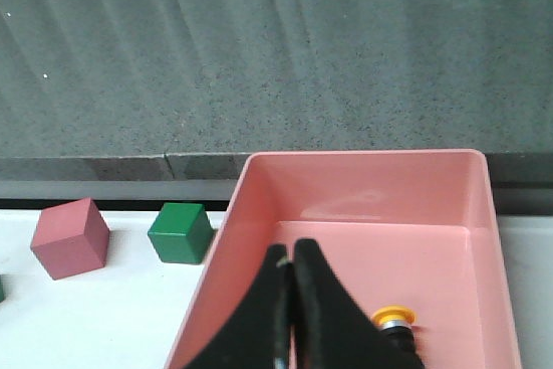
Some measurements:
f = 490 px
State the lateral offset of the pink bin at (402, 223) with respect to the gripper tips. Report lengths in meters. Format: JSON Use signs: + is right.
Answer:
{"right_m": 0.120}
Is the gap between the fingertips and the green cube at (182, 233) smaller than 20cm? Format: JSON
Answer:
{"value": false}
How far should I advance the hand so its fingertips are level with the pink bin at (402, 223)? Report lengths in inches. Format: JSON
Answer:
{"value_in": 14.5}
